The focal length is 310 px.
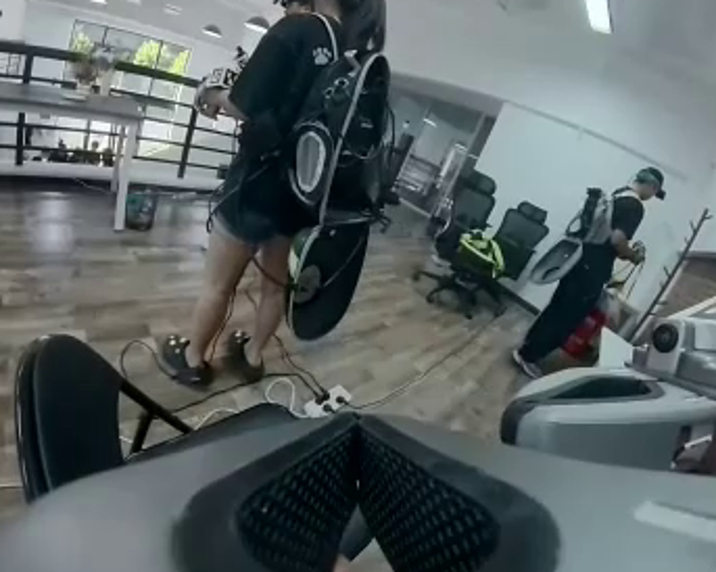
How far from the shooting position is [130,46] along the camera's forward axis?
4652mm

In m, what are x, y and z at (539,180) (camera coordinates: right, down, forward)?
(1.968, -1.116, 3.011)

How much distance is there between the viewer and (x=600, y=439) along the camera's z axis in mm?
109

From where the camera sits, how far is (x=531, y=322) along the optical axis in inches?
119.99

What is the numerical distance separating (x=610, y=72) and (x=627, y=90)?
28.3 cm

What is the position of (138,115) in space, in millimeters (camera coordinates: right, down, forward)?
(-1222, -929, 1388)

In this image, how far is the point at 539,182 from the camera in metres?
3.018

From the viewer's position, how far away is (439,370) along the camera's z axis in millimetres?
1813

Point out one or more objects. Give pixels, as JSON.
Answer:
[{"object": "backrest", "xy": [67, 414]}]

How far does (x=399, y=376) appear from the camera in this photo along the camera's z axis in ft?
5.373

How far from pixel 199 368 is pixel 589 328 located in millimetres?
3197

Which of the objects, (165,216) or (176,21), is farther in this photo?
(176,21)

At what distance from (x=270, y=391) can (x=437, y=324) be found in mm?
1417

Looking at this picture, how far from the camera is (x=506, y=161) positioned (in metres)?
3.241

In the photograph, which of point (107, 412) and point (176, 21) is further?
point (176, 21)

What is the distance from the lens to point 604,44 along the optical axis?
2.341 meters

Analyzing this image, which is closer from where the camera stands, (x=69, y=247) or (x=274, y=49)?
(x=274, y=49)

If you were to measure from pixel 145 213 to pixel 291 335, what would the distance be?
4.207 ft
